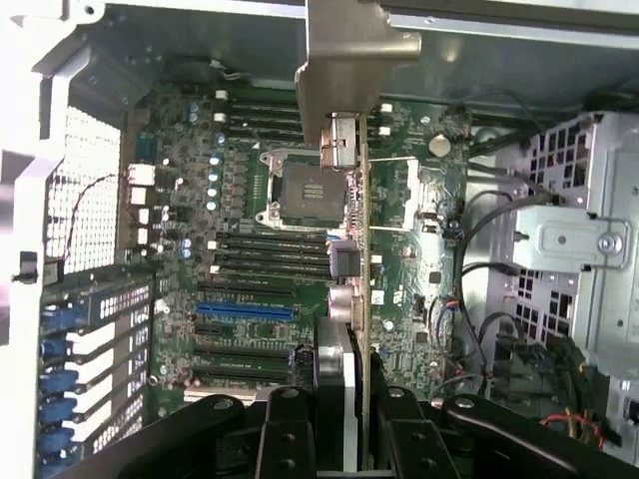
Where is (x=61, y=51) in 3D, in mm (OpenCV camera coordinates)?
(-146, -109, 220)

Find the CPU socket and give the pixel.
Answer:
[298,191]

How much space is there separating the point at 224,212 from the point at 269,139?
0.260 ft

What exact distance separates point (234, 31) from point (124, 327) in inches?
9.30

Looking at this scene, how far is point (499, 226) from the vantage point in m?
0.377

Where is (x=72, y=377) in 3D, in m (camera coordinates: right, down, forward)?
(-0.162, 0.088, 0.256)

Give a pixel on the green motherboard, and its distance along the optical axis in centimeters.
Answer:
[191,200], 36.6 centimeters

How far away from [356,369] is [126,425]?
298 mm

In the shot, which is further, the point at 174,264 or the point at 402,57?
the point at 174,264

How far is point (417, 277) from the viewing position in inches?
14.59

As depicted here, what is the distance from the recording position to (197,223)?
1.203 ft

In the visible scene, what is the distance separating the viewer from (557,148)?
0.334 meters

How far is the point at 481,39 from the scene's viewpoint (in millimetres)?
226

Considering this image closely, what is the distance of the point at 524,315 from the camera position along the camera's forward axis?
1.193 feet

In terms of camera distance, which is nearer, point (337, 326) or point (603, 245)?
point (337, 326)

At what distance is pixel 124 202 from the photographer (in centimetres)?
33.6

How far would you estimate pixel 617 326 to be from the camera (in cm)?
29.4

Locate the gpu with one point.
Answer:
[349, 261]

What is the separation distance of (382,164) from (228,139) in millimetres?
145

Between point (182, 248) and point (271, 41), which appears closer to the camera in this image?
point (271, 41)
